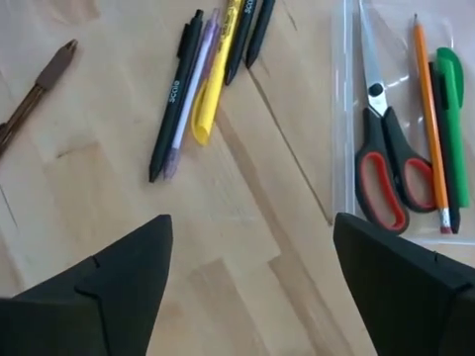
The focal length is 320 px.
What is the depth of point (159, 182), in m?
0.245
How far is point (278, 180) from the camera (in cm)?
25.5
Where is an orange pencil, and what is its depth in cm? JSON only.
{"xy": [428, 109], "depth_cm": 26.5}
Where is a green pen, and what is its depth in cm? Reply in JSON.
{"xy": [451, 129], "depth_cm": 26.3}
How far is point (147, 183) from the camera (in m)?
0.243
